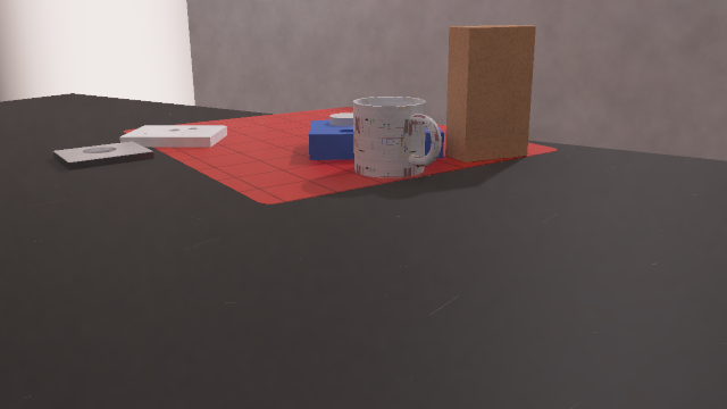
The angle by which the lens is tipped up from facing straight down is 73°.
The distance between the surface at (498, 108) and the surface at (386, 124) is 0.15 meters.
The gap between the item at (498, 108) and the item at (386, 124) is 0.05 meters.
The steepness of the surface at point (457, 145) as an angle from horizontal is 90°.
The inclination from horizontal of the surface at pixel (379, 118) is 90°.
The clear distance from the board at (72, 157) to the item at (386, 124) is 0.24 meters.
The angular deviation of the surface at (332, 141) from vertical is 0°.
